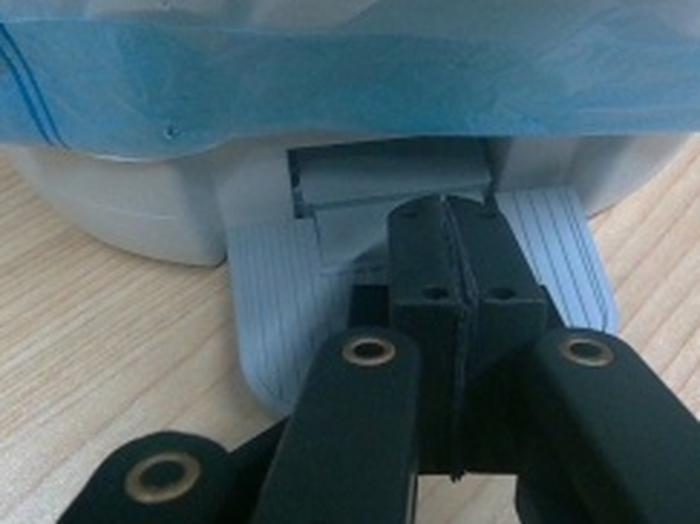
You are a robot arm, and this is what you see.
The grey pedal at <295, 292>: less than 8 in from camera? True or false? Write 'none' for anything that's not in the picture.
True.
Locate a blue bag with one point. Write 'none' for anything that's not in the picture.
<378, 76>
